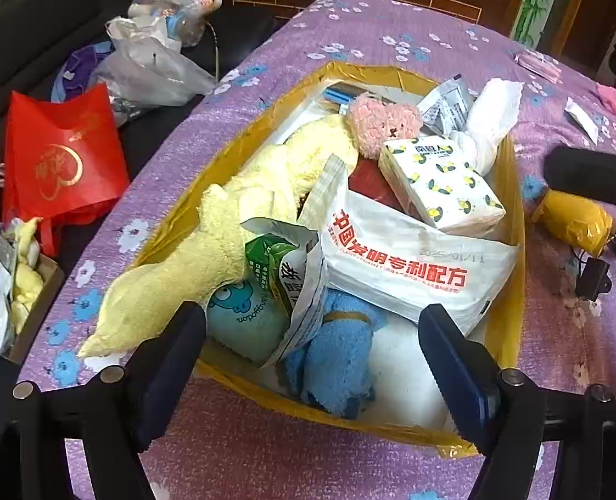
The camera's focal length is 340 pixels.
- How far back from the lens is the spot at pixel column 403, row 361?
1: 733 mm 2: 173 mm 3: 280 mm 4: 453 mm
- 2
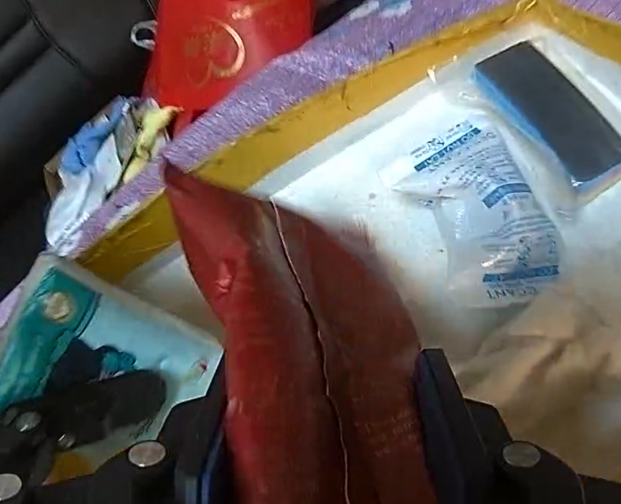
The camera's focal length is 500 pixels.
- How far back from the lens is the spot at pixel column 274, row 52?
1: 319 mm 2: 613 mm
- 2
